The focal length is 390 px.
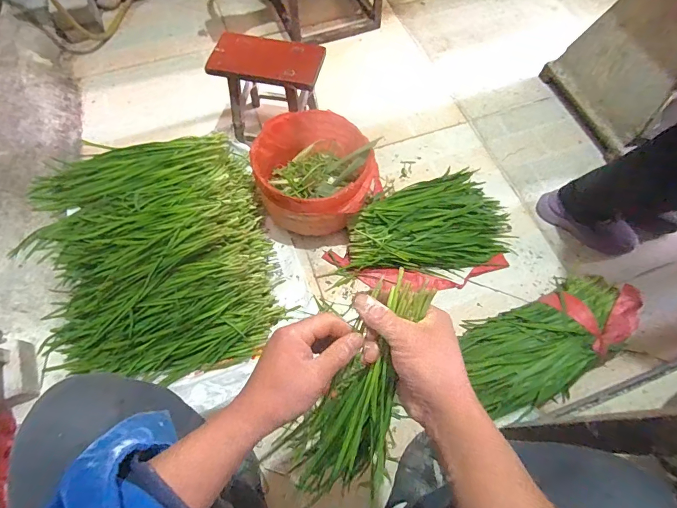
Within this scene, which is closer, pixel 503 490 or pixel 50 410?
pixel 503 490

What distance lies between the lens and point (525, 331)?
0.821m

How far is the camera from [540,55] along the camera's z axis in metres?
1.280

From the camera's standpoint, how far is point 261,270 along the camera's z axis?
3.019 ft

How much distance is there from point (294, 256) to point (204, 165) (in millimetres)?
339

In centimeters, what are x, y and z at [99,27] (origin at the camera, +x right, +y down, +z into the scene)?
(-83.6, -79.1, 135.8)

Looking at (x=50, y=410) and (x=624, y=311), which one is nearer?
(x=50, y=410)

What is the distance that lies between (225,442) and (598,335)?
2.511 feet

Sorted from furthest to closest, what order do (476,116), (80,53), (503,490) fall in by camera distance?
1. (80,53)
2. (476,116)
3. (503,490)

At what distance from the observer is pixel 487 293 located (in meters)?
0.943

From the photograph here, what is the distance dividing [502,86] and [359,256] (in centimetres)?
75.6

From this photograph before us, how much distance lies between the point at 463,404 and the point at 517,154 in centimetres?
98.1

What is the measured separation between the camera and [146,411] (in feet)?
1.391

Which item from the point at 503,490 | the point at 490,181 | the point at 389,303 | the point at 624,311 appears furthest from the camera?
the point at 490,181

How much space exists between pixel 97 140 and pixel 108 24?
54.5 cm

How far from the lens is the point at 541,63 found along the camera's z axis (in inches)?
49.55

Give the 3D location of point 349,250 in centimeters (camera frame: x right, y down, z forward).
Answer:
(2.8, -0.8, 97.8)

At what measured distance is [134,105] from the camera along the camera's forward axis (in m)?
1.269

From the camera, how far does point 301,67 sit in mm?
946

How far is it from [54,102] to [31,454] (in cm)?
120.5

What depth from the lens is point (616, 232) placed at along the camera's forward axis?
3.094 feet

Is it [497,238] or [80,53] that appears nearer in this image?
[497,238]

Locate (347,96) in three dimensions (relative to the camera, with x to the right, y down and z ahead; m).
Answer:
(0.028, -0.499, 1.233)
